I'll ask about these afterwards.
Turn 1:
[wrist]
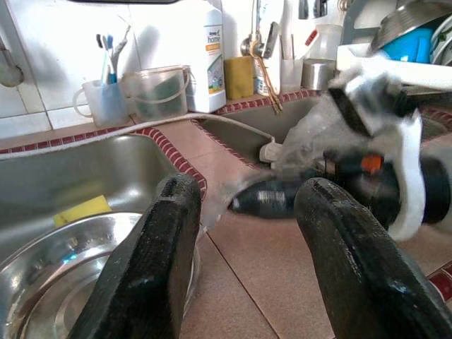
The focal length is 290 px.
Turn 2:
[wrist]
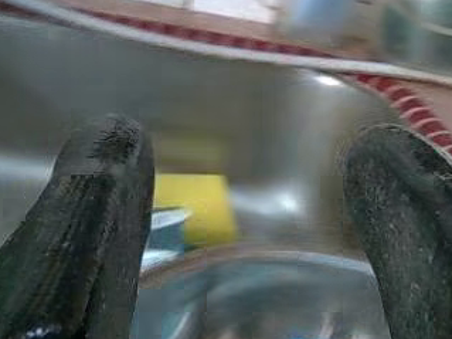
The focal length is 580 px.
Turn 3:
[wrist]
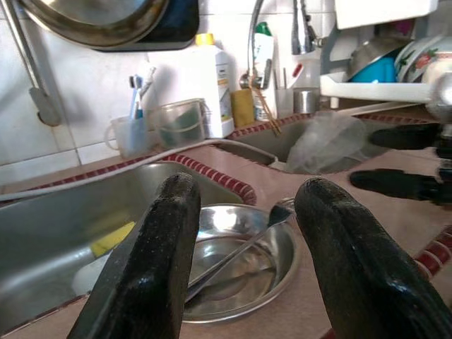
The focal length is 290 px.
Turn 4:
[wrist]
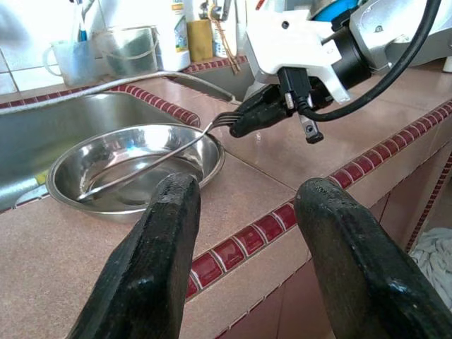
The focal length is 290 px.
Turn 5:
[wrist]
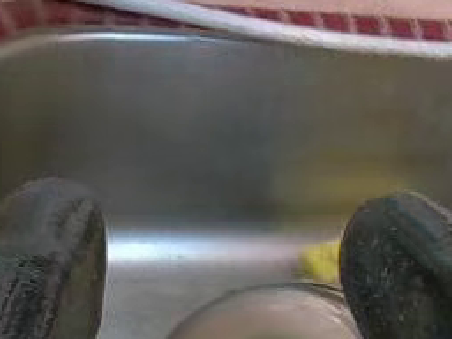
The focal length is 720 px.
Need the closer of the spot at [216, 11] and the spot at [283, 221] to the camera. The spot at [216, 11], I think.
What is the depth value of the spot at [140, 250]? 0.399 metres from the camera.
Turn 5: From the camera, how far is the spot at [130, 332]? Roughly 0.375 metres.
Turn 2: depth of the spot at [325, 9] 0.465 metres, roughly.
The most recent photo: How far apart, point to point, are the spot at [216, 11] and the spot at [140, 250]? The distance is about 0.138 metres.
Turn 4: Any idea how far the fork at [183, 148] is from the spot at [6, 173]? Roughly 0.402 metres.
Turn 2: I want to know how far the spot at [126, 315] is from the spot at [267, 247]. Best guess: 0.092 metres.
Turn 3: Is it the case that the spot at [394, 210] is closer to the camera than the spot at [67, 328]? No
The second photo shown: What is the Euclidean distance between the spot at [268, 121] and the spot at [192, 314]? About 0.334 metres apart.
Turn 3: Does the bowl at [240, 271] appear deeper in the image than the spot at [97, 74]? No
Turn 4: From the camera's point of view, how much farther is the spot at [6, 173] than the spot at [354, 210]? It's 0.415 metres deeper.
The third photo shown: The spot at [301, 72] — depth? Roughly 0.818 metres.
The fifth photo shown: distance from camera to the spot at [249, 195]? Somewhere near 0.411 metres.
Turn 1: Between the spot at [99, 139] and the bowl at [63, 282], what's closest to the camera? The bowl at [63, 282], it seems.
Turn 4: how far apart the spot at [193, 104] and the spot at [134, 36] About 0.214 metres, straight-line.
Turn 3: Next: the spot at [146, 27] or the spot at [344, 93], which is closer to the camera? The spot at [146, 27] is nearer the lens.
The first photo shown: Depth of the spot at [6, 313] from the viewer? It's roughly 0.205 metres from the lens.
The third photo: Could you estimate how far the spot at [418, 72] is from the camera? That's 0.668 metres.
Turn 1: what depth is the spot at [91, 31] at Roughly 0.518 metres from the viewpoint.
